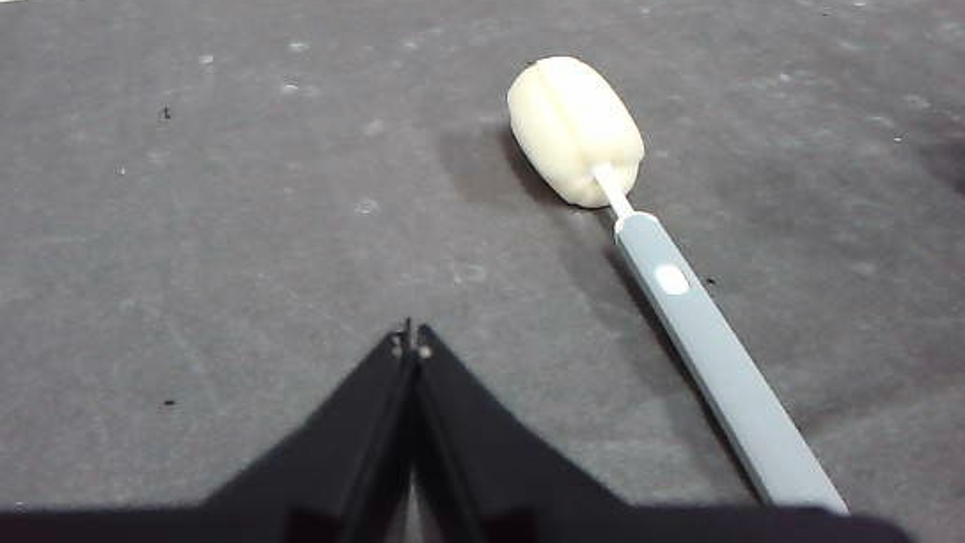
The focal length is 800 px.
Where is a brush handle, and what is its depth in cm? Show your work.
Position in the image: (774, 453)
Edge pixels: (699, 386), (748, 355)
Size in pixels = √((748 - 699)² + (386 - 355)²) = 58 px
Actual size ≈ 1.9 cm
Depth = focal length × actual size / size in pixels = 800 × 1.9 / 58 = 26.2 cm
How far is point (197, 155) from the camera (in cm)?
44.4
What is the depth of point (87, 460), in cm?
26.8
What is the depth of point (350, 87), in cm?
51.4
